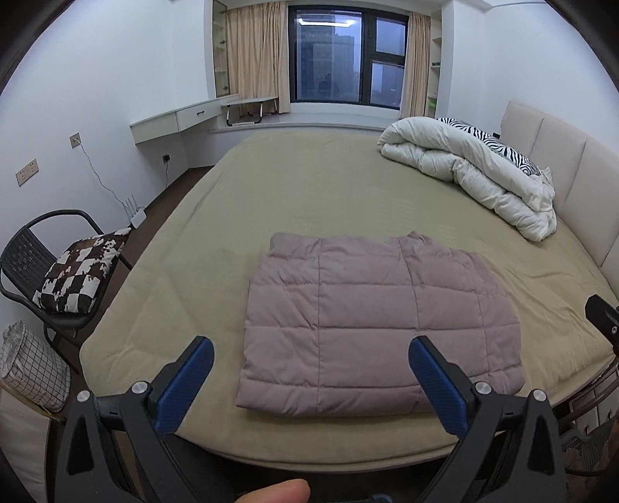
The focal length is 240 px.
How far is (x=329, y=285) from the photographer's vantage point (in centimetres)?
36.6

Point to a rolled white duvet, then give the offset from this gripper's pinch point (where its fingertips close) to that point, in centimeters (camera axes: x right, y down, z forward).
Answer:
[476, 170], offset (69.6, -44.5, 62.6)

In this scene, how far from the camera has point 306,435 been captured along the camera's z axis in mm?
266

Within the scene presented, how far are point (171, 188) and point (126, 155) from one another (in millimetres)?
737

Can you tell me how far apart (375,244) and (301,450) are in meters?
0.365

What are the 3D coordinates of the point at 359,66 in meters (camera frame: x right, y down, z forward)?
(0.652, -2.643, 2.224)

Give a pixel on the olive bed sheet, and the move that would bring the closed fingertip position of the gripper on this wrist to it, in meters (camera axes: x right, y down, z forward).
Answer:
(309, 185), offset (-0.001, -0.323, 0.669)

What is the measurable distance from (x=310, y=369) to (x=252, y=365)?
0.079 m

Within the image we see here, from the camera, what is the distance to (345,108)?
2.587 meters

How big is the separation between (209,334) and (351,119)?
2.727 metres

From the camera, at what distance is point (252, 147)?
119.4cm

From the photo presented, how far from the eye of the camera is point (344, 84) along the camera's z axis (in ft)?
8.017

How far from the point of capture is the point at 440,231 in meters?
0.629

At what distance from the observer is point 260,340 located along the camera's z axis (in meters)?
0.318

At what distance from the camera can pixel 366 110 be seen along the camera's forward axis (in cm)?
256.7

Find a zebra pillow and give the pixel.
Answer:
(499,145)

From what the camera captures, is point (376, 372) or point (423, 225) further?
point (423, 225)

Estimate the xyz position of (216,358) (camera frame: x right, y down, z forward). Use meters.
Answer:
(-0.151, 0.145, 0.343)

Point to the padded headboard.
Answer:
(572, 154)

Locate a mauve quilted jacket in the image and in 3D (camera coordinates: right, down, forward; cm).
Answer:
(368, 325), at (8.2, 8.0, 32.2)

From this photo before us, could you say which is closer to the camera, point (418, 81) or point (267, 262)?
point (267, 262)

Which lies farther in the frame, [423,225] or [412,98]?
[412,98]

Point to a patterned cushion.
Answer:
(81,271)
